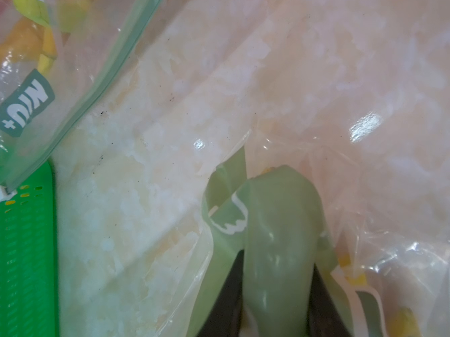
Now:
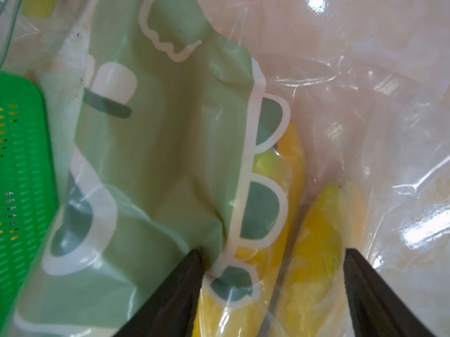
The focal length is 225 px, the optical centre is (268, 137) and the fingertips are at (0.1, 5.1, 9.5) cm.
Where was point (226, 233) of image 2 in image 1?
out of view
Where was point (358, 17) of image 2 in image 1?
[395, 137]
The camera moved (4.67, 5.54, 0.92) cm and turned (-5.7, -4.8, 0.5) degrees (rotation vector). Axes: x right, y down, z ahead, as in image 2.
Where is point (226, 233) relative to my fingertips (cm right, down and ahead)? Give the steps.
In image 1: out of view, so can't triangulate
Depth by eye ≈ 9.6 cm
Right of the camera ≈ -1.8 cm
Down from the camera ≈ 3.8 cm
From the fingertips = (right, down, depth) - fingertips = (-1.8, 3.8, 9.6) - (0.1, 5.1, 9.5) = (-1.9, -1.3, 0.1) cm
Between the fingers? maybe
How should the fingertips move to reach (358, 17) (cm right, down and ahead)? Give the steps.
In image 1: (395, 137)
Lens distortion: small, but non-square pixels can throw off triangulation
Depth by eye ≈ 14.4 cm
Right of the camera ≈ 5.7 cm
Down from the camera ≈ -7.2 cm
From the fingertips = (right, down, depth) - fingertips = (5.7, -7.2, 14.4) - (0.1, 5.1, 9.5) = (5.6, -12.3, 4.9) cm
Between the fingers? no
